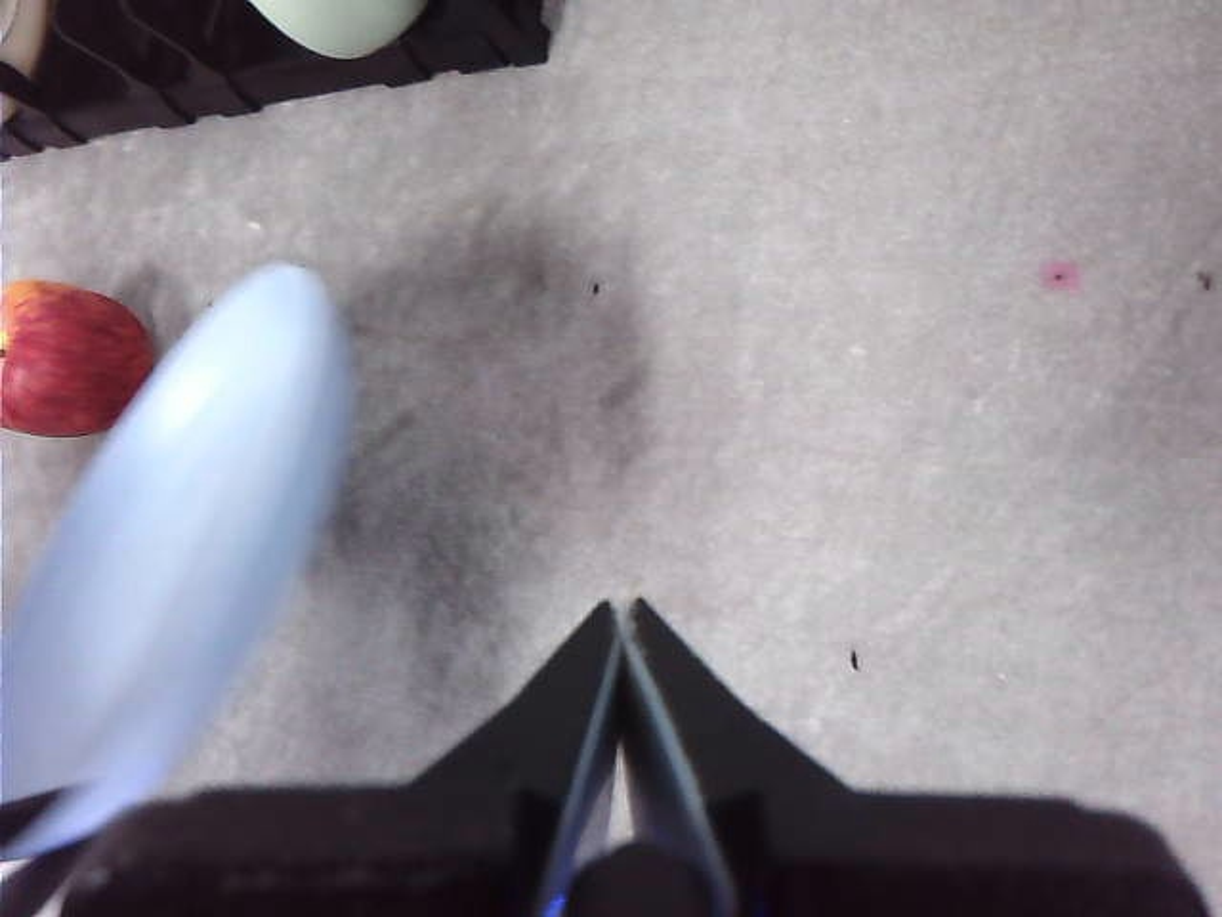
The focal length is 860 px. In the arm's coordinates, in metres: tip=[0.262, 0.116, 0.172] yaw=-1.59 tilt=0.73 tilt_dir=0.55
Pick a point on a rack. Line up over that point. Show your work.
Rack: pixel (193, 65)
Going straight down, the gripper lands at: (839, 640)
Error right in the image ~ -0.283 m
Error up in the image ~ 0.265 m
Image right, in the arm's axes = (cos(yaw), sin(yaw)) = (cos(-1.59), sin(-1.59)) = (-0.019, -1.000)
Image up, in the arm's axes = (-sin(yaw), cos(yaw)) = (1.000, -0.019)
Move = error right * image right + error up * image up = -0.283 * (-0.019, -1.000) + 0.265 * (1.000, -0.019) = (0.270, 0.278) m
Target = tip + move = (0.262, 0.116) + (0.270, 0.278) = (0.532, 0.394) m
Length of the move = sqrt(0.270**2 + 0.278**2) = 0.388 m
Lined up to begin with (within 0.02 m)? 0.388 >= 0.02, so no
